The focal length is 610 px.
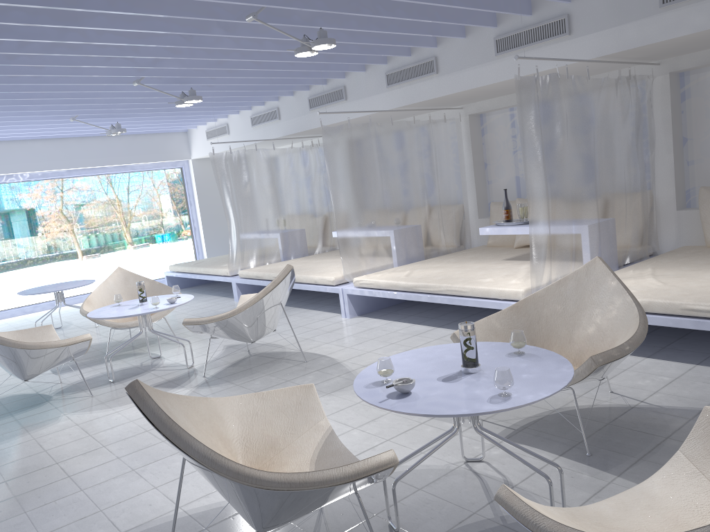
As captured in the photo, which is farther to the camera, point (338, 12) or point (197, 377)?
point (197, 377)

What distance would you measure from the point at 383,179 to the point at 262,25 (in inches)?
83.2

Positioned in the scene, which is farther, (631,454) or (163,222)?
(163,222)

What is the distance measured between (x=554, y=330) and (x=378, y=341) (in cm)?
195

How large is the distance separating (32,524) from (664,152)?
5.35m

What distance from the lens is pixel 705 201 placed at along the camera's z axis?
5.12 m

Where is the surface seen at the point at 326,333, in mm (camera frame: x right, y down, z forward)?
(-256, 602, 5477)

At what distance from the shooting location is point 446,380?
89.7 inches

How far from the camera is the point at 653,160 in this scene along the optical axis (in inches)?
206

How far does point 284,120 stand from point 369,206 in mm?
2471

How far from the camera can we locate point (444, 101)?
635cm

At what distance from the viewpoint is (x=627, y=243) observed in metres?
5.07

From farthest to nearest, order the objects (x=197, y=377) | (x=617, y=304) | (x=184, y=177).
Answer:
(x=184, y=177)
(x=197, y=377)
(x=617, y=304)

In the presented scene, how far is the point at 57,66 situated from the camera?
186 inches

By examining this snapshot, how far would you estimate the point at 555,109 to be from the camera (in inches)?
168

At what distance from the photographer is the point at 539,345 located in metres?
3.28

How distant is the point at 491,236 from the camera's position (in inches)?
267

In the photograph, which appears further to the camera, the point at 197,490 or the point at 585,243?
the point at 585,243

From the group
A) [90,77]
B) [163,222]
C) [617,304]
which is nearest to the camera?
[617,304]

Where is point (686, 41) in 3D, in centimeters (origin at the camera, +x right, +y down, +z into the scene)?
(240, -162, 445)

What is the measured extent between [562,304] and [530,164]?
129 cm

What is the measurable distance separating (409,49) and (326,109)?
59.0 inches

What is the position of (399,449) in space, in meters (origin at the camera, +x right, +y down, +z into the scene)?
(0.21, 0.89, 2.98)
